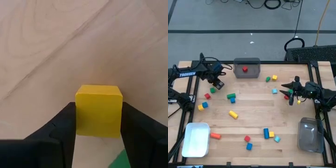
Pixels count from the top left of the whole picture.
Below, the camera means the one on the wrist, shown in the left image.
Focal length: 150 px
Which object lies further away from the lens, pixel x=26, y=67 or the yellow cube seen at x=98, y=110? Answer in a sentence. Comparing the yellow cube seen at x=98, y=110 and pixel x=26, y=67, the more distant object is pixel x=26, y=67.
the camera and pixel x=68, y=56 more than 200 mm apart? no
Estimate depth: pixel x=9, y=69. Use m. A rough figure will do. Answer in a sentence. Measured from the camera, pixel x=9, y=69 is 0.13 m away.
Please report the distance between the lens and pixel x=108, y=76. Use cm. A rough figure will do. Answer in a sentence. Pixel x=108, y=76 appears at a camera distance of 12 cm.
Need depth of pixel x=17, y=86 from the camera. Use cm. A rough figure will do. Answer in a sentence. Looking through the camera, pixel x=17, y=86 is about 13 cm away.
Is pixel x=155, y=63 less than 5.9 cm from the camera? no
